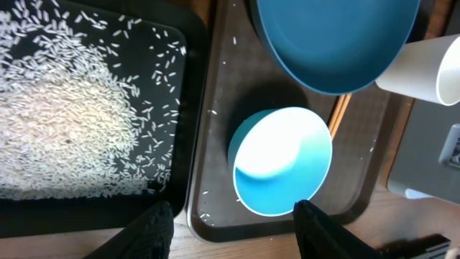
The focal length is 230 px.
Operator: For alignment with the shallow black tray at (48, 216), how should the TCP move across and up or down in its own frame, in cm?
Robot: left 15.5 cm, down 8.1 cm
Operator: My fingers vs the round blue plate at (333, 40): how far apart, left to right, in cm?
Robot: right 12.2 cm
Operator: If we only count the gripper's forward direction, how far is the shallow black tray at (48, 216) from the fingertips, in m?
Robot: about 0.073 m
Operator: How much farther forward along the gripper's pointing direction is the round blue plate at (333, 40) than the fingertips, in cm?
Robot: about 22.7 cm
